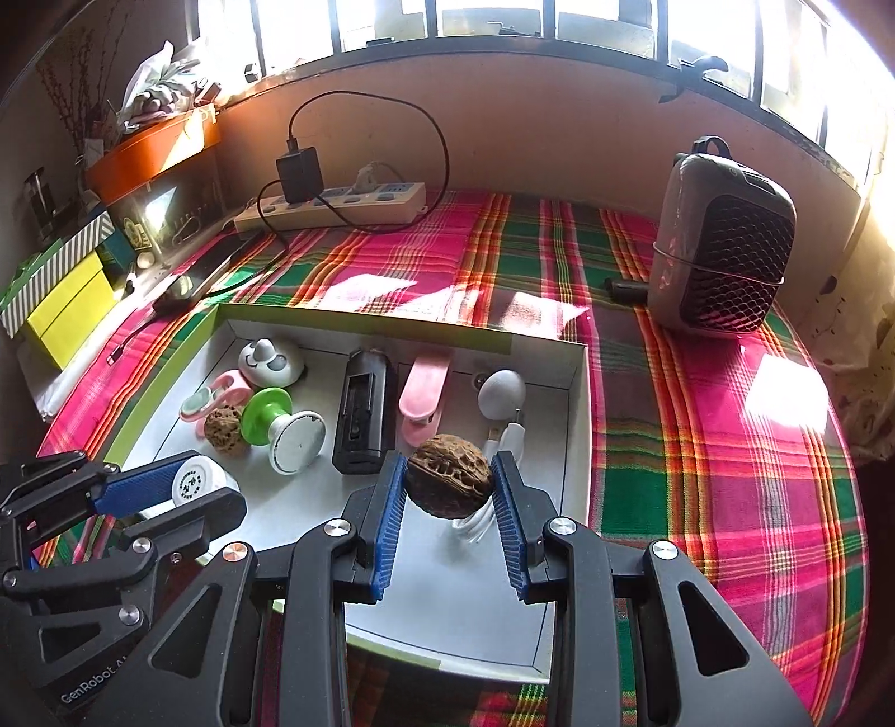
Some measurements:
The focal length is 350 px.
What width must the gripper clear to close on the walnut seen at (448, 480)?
Somewhere near 2.9 centimetres.
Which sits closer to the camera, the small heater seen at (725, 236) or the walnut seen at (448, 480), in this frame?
the walnut
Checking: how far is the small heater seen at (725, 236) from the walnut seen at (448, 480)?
My estimate is 20.9 centimetres.
